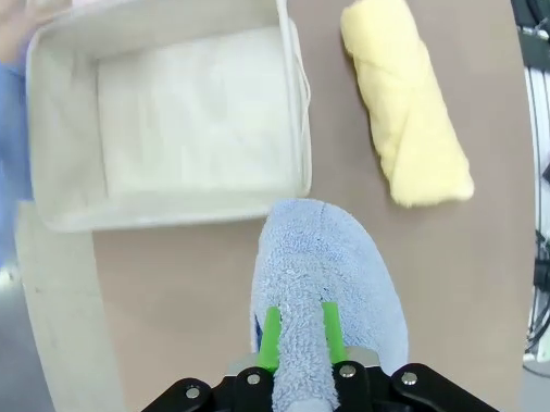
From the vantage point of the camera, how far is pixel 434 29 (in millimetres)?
426

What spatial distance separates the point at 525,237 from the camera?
43.7 centimetres

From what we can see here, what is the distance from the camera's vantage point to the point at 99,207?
434 millimetres

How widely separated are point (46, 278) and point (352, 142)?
62.35 inches

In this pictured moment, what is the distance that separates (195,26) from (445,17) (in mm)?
306

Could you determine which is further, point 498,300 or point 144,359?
point 144,359

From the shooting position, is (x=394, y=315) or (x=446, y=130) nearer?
(x=394, y=315)

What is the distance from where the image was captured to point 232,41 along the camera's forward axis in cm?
45.3

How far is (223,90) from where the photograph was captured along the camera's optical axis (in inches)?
18.17

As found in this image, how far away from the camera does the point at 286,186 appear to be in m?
0.46

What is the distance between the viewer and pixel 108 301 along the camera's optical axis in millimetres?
518

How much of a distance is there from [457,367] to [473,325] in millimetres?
64

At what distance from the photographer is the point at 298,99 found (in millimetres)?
358

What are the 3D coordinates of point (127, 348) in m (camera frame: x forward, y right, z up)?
(0.521, -0.214, -0.207)

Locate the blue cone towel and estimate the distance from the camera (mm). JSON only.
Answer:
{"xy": [333, 270], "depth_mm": 165}

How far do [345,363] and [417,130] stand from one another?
318 mm

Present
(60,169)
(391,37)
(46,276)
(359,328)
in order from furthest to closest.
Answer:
(46,276) > (60,169) > (391,37) > (359,328)

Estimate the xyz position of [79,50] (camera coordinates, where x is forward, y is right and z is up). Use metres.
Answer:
(0.421, -0.239, 0.195)
